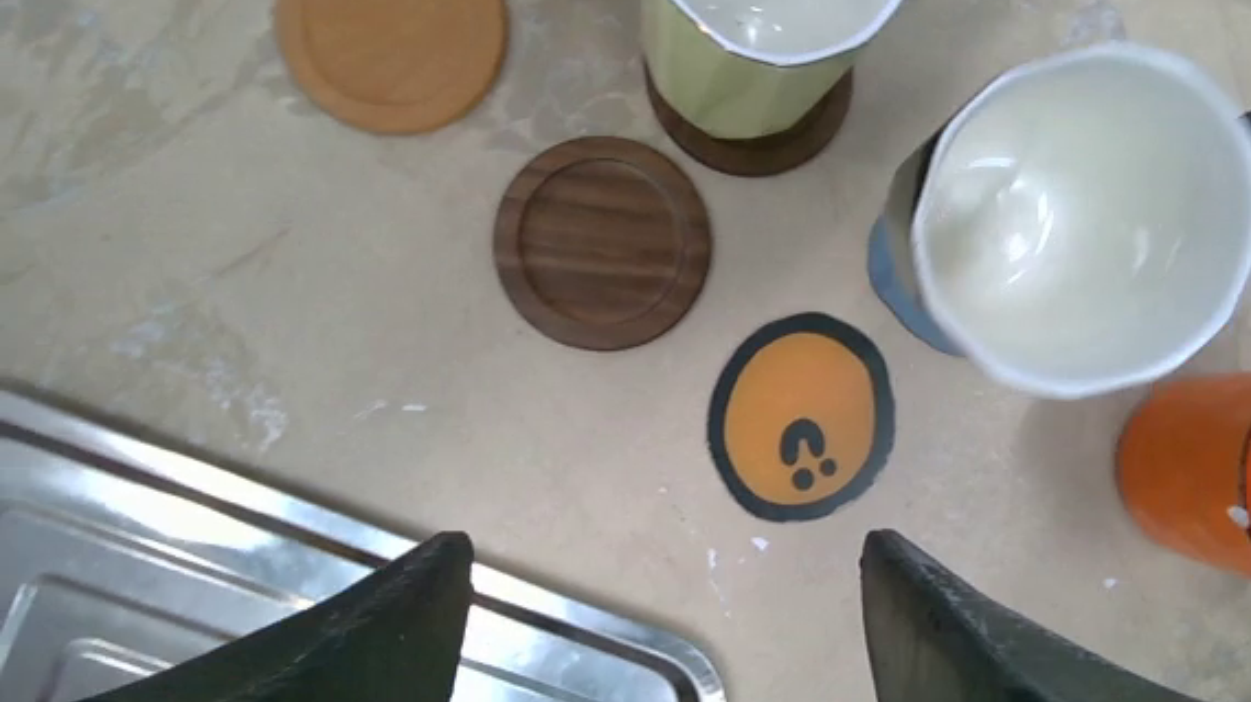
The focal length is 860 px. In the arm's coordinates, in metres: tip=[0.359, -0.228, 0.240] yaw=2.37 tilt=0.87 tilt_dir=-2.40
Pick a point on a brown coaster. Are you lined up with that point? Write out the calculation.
Brown coaster: at (391, 14)
Where the gripper would land if lowered vertically: (650, 483)
Gap right in the image: about -0.108 m
Gap up in the image: about 0.192 m
Image right, in the arm's axes = (cos(yaw), sin(yaw)) = (cos(2.37), sin(2.37)) = (-0.717, 0.697)
Image up, in the arm's axes = (-sin(yaw), cos(yaw)) = (-0.697, -0.717)
Move = gap right * image right + gap up * image up = -0.108 * (-0.717, 0.697) + 0.192 * (-0.697, -0.717) = (-0.056, -0.213) m
Goal = tip + move = (0.359, -0.228) + (-0.056, -0.213) = (0.303, -0.441) m
Length of the move = sqrt((-0.056)^2 + (-0.213)^2) = 0.220 m
Lined up (within 0.02 m)? 0.220 >= 0.02, so no
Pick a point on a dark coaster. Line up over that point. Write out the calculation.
Dark coaster: at (762, 156)
Where the gripper would land if lowered vertically: (650, 483)
Gap right in the image: about 0.046 m
Gap up in the image: about 0.140 m
Image right, in the arm's axes = (cos(yaw), sin(yaw)) = (cos(2.37), sin(2.37)) = (-0.717, 0.697)
Image up, in the arm's axes = (-sin(yaw), cos(yaw)) = (-0.697, -0.717)
Move = gap right * image right + gap up * image up = 0.046 * (-0.717, 0.697) + 0.140 * (-0.697, -0.717) = (-0.131, -0.068) m
Goal = tip + move = (0.359, -0.228) + (-0.131, -0.068) = (0.228, -0.296) m
Length of the move = sqrt((-0.131)^2 + (-0.068)^2) = 0.148 m
Lined up already (within 0.02 m)? 0.148 >= 0.02, so no
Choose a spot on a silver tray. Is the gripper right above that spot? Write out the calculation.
Silver tray: at (143, 553)
Where the gripper would land if lowered vertically: (650, 483)
Gap right in the image: about -0.205 m
Gap up in the image: about -0.029 m
Image right, in the arm's axes = (cos(yaw), sin(yaw)) = (cos(2.37), sin(2.37)) = (-0.717, 0.697)
Image up, in the arm's axes = (-sin(yaw), cos(yaw)) = (-0.697, -0.717)
Move = gap right * image right + gap up * image up = -0.205 * (-0.717, 0.697) + (-0.029) * (-0.697, -0.717) = (0.167, -0.122) m
Goal = tip + move = (0.359, -0.228) + (0.167, -0.122) = (0.526, -0.350) m
Length of the move = sqrt(0.167^2 + (-0.122)^2) = 0.207 m
Lined up (within 0.02 m)? 0.207 >= 0.02, so no
